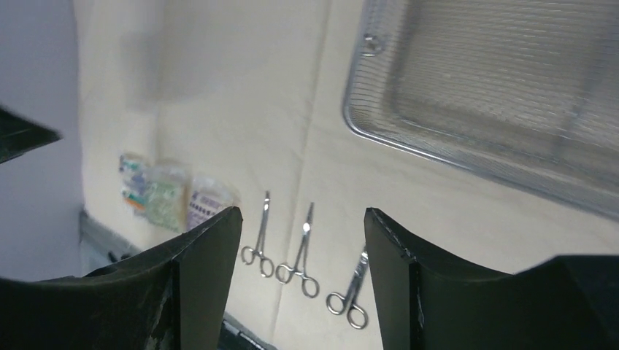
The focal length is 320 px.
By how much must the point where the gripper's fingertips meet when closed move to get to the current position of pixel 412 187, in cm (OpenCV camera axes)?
(10.5, -0.5, 17.5)

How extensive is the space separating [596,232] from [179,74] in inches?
21.15

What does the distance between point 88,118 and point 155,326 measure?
754mm

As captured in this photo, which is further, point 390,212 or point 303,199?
point 303,199

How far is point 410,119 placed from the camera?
31.6 centimetres

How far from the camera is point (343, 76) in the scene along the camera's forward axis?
34.8 centimetres

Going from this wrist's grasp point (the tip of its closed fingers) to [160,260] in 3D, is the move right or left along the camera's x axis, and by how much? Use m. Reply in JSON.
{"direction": "left", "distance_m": 0.035}

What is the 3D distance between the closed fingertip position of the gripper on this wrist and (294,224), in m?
0.27

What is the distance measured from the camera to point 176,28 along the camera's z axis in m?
0.48

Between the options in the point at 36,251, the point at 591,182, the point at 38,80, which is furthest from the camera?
the point at 36,251

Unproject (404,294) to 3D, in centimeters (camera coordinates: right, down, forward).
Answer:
(2.4, 3.3, 8.5)

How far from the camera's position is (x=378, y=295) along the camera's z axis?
0.397ft

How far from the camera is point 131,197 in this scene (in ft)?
2.03

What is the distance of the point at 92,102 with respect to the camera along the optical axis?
0.65m

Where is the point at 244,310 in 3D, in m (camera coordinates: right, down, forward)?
(-0.109, 0.213, 0.489)

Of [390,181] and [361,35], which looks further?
[390,181]

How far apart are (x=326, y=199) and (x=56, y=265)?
0.75 metres

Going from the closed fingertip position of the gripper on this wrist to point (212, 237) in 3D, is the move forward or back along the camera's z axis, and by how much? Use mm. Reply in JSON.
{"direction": "back", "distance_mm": 40}

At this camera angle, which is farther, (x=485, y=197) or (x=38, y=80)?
(x=38, y=80)

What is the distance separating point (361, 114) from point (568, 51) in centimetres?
18.0

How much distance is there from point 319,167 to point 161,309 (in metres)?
0.31

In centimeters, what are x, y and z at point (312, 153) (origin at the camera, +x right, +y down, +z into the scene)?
(-0.4, -2.4, 38.3)

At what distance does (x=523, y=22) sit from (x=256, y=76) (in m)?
0.29

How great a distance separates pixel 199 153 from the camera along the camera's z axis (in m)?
0.49

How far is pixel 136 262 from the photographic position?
81mm

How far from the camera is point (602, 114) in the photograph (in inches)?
9.44

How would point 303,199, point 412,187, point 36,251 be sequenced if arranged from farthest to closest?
point 36,251 > point 303,199 > point 412,187
